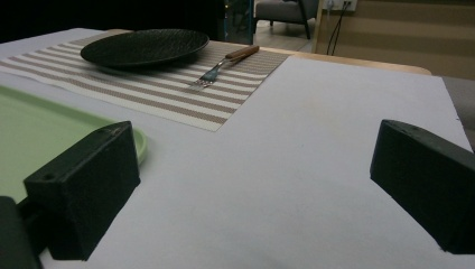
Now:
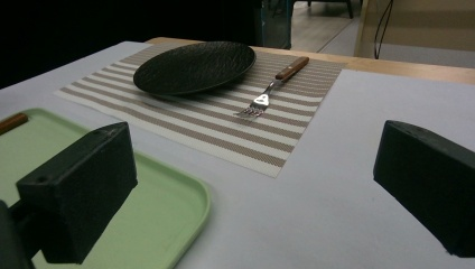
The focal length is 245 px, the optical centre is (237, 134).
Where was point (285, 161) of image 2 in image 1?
[226, 120]
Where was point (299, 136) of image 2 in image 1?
[242, 101]
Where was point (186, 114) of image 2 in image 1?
[134, 85]
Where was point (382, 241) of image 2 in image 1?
[306, 174]
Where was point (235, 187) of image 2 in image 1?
[175, 140]
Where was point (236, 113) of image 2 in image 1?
[185, 85]
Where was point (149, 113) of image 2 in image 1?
[95, 84]
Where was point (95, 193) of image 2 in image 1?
on the gripper
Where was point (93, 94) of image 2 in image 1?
[33, 68]
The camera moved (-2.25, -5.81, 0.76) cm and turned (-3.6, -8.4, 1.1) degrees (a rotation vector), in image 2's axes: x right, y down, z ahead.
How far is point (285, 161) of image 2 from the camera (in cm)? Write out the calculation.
In image 1: (226, 120)
Lens distortion: small
Without the rotation = (226, 120) rotated by (3.6, 8.4, -1.1) degrees = (262, 104)
Disparity in y = 104 - 161 = -57 px
Pixels from centre = 104 - 134 = -30 px
Depth = (focal length * move down - pixels from centre * move ahead) / disparity = (245 * (-5.81) - (-30) * 0.76) / (-57) = (-1423.45 - (-22.8)) / (-57) = -1400.65 / (-57) = 24.6 cm
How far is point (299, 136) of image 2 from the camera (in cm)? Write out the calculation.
In image 1: (242, 101)
Lens distortion: small
Without the rotation = (242, 101) rotated by (3.6, 8.4, -1.1) degrees = (278, 84)
Disparity in y = 84 - 136 = -52 px
Pixels from centre = 84 - 134 = -50 px
Depth = (focal length * move down - pixels from centre * move ahead) / disparity = (245 * (-5.81) - (-50) * 0.76) / (-52) = (-1423.45 - (-38)) / (-52) = -1385.45 / (-52) = 26.6 cm
